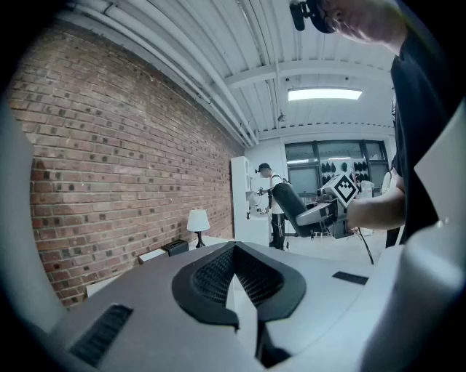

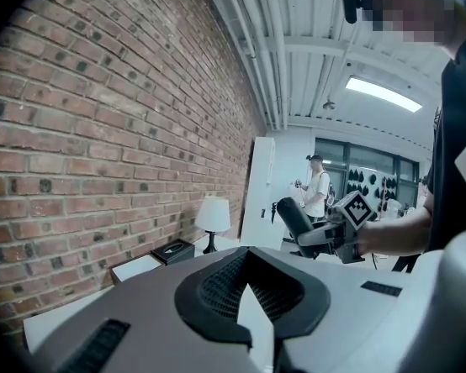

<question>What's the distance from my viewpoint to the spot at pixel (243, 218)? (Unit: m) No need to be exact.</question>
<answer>2.0</answer>
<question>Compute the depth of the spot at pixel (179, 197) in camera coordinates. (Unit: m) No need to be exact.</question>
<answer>0.7</answer>
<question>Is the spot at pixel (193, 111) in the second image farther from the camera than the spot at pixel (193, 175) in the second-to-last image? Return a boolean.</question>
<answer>False</answer>
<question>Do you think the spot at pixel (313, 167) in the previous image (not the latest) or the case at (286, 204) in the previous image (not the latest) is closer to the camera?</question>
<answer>case at (286, 204) in the previous image (not the latest)</answer>
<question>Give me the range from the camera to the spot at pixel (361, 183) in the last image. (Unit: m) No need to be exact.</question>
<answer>2.2</answer>
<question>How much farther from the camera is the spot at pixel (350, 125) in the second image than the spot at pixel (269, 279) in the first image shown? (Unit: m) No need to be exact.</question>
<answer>2.0</answer>
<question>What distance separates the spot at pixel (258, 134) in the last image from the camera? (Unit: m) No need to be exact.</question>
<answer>2.1</answer>
